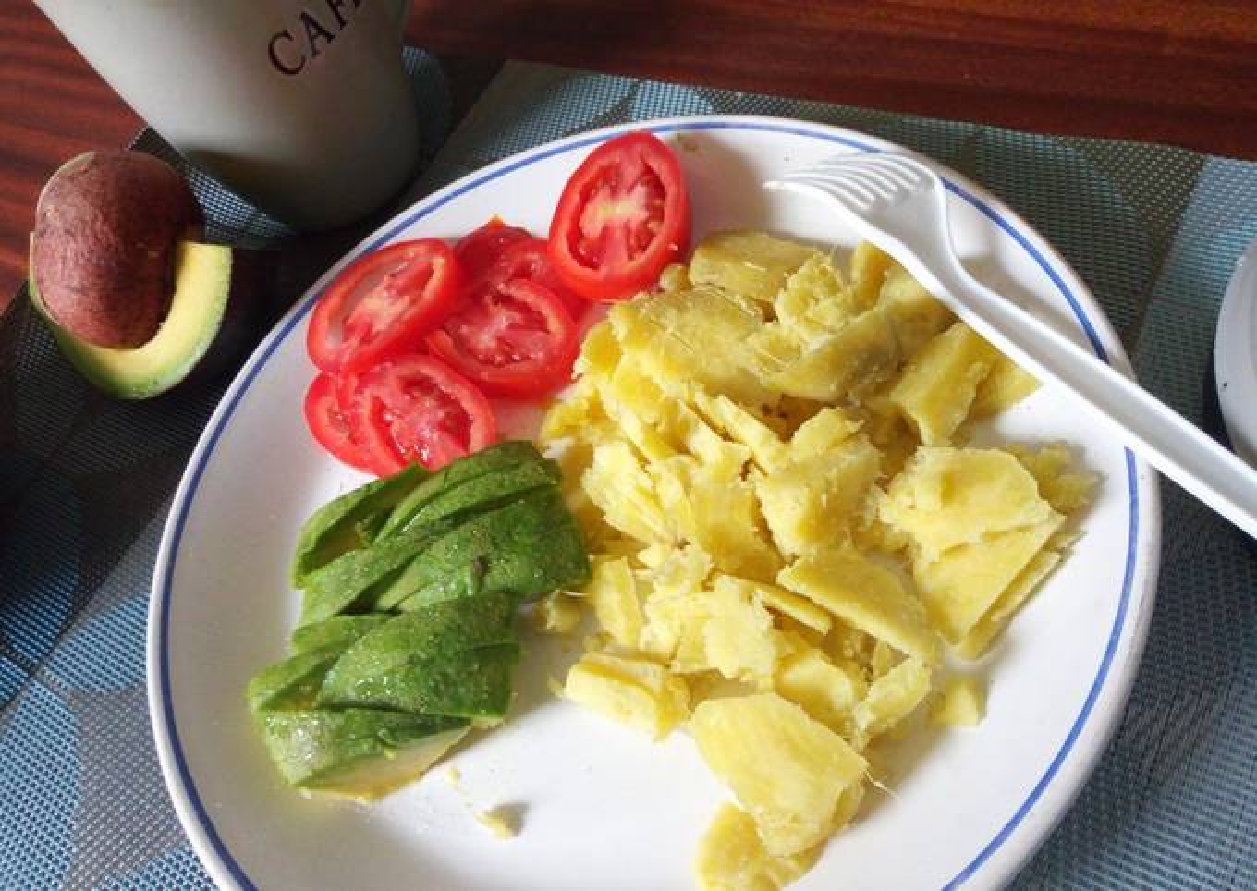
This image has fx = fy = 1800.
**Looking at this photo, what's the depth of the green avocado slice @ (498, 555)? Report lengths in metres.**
About 0.440 metres.

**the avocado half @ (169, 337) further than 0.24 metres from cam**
Yes

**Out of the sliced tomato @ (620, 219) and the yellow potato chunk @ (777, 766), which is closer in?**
Looks like the yellow potato chunk.

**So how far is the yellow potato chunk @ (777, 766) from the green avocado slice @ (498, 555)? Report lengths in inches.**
~3.5 inches

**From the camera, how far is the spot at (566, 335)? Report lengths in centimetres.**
Roughly 48.9 centimetres from the viewpoint.

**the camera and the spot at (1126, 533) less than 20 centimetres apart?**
No

